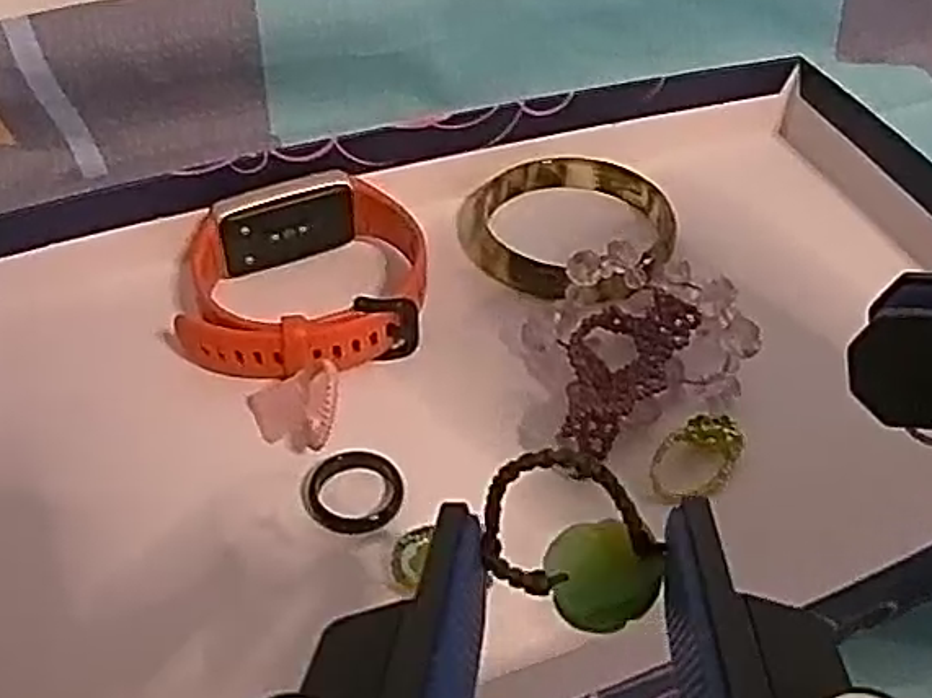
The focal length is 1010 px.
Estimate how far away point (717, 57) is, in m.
0.42
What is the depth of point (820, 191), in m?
0.34
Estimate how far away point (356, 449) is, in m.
0.24
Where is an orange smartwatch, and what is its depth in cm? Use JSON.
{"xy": [317, 216], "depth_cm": 28.1}
